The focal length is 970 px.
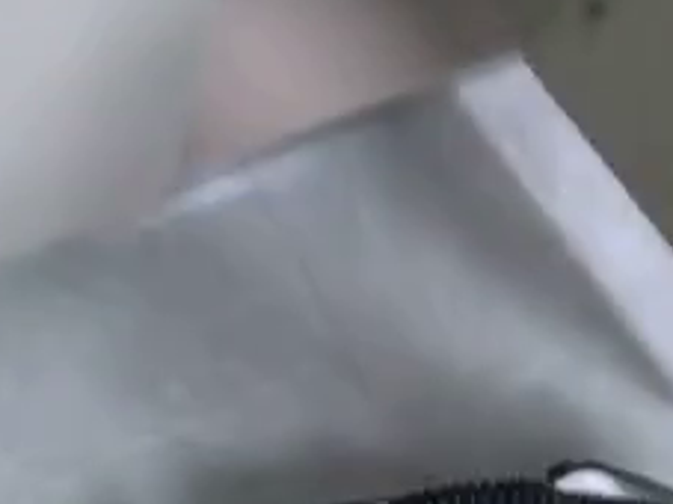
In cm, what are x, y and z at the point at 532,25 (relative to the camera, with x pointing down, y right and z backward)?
(-19.0, 16.3, -81.8)

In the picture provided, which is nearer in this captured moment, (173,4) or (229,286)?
(173,4)

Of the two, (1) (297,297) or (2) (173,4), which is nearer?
(2) (173,4)

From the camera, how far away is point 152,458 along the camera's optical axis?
0.784 m

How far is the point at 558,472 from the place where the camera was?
0.631 m

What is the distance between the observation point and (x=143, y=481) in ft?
2.545

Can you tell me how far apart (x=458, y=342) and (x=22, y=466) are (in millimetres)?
397

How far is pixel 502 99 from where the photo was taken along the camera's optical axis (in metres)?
0.996

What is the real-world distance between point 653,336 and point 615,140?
246 mm

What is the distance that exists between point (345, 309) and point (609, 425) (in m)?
0.271

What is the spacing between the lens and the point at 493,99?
39.09 inches

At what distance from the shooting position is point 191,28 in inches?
18.50

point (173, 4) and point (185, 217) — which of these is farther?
point (185, 217)

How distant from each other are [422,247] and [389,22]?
221 mm

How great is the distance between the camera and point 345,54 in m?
0.784

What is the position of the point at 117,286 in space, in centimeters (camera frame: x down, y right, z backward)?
(2.9, -18.8, -82.1)

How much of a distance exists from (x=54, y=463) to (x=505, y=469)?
0.388 metres

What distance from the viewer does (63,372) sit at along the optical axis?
784 millimetres

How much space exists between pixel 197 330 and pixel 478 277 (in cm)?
27.6

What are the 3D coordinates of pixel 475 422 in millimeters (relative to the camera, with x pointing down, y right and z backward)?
(152, 123, -878)

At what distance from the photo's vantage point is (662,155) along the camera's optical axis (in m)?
0.778
